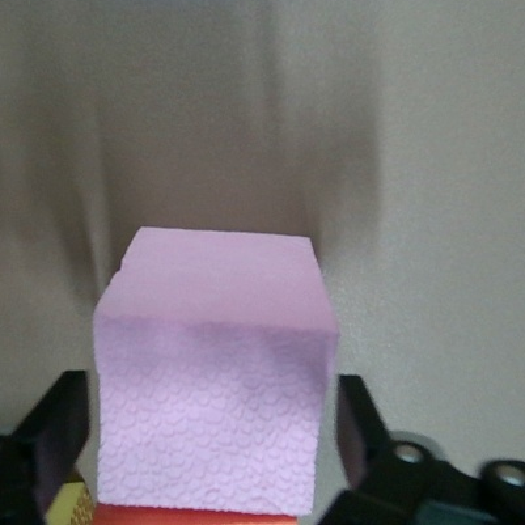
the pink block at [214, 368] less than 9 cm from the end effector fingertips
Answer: yep
